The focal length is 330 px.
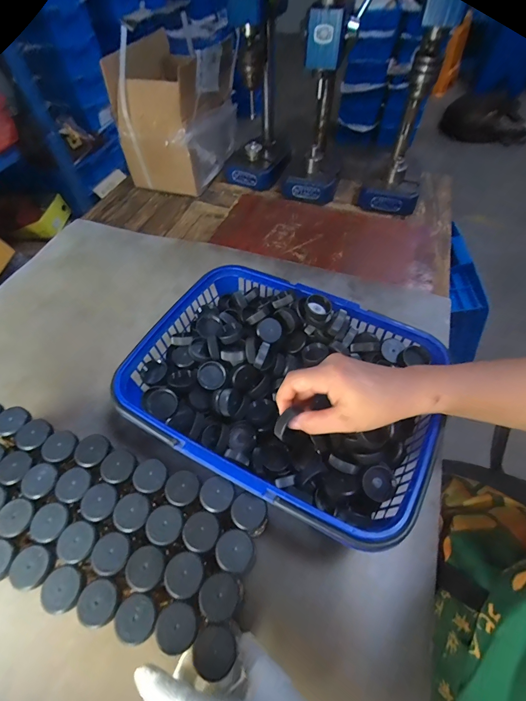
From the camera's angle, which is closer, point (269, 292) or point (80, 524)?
point (80, 524)

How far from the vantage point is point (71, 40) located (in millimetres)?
1272

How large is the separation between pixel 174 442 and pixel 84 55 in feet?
5.691

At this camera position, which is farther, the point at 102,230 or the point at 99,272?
the point at 102,230

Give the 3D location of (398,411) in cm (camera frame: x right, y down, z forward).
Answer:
(11.8, 5.3, 28.7)

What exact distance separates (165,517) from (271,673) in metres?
0.147

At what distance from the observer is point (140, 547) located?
299 mm

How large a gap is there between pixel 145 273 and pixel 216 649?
555mm

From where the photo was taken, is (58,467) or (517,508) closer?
(58,467)

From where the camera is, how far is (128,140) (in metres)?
0.713

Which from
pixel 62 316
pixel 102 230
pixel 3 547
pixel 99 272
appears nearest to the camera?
pixel 3 547

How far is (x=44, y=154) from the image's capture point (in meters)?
1.215

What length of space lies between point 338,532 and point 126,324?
0.428 metres

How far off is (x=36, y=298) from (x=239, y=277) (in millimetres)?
358

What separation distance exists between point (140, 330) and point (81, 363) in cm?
9.8

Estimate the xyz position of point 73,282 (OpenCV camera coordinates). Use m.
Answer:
(-0.332, -0.119, 0.579)

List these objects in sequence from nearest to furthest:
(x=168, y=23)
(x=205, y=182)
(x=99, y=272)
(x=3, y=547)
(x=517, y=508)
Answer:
1. (x=3, y=547)
2. (x=517, y=508)
3. (x=99, y=272)
4. (x=205, y=182)
5. (x=168, y=23)

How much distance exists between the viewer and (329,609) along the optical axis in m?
0.336

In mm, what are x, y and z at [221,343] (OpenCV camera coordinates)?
(-53, -8, 420)

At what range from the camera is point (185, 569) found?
0.291m

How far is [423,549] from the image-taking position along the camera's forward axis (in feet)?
1.172

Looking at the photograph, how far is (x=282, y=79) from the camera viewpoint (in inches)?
39.73

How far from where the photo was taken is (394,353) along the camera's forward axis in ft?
1.371
